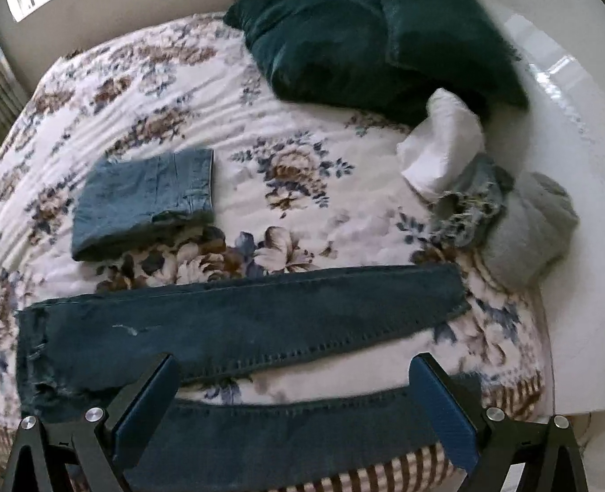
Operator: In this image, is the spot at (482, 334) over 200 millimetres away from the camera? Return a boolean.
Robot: True
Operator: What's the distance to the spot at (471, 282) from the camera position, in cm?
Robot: 46.2 centimetres.
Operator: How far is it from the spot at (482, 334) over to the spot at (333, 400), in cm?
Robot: 31.0 centimetres.
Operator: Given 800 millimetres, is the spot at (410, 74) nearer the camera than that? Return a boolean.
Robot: True
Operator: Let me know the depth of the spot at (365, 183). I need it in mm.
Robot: 520 millimetres.
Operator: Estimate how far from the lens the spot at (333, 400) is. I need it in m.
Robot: 0.357 metres.
